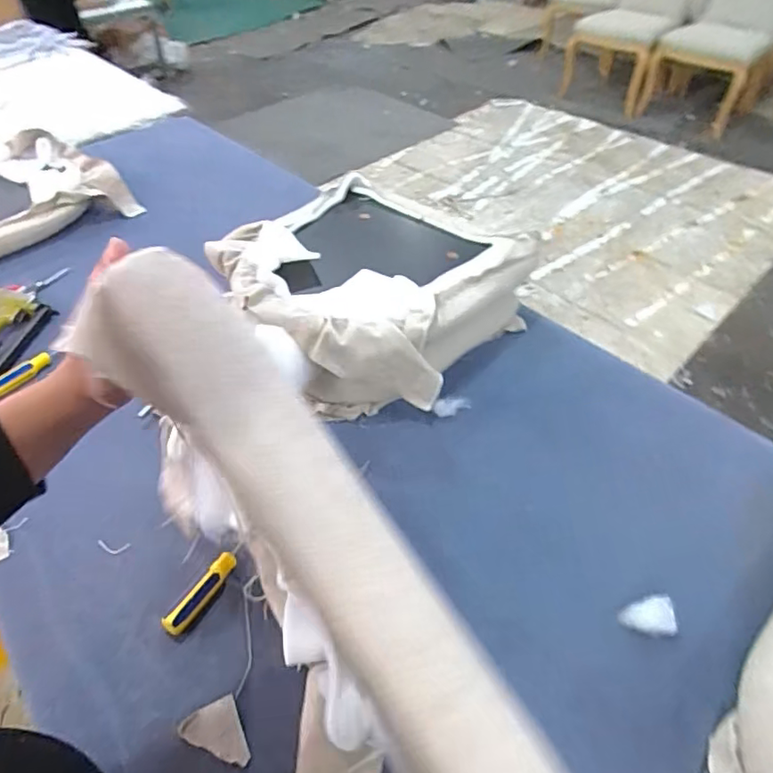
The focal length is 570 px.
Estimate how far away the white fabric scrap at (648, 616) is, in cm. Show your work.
Opposite edges: (617, 618), (676, 618)
Real size ≈ 7.1 cm
Size in pixels = 676 - 617 = 59 px
Depth = focal length × real size / size in pixels = 570 × 7.1 / 59 = 68.6 cm
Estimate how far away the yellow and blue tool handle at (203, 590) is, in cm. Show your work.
Opposite edges: (236, 557), (167, 634)
Real size ≈ 13.2 cm
Size in pixels = √((236 - 167)² + (634 - 557)²) = 103 px
Depth = focal length × real size / size in pixels = 570 × 13.2 / 103 = 73.0 cm
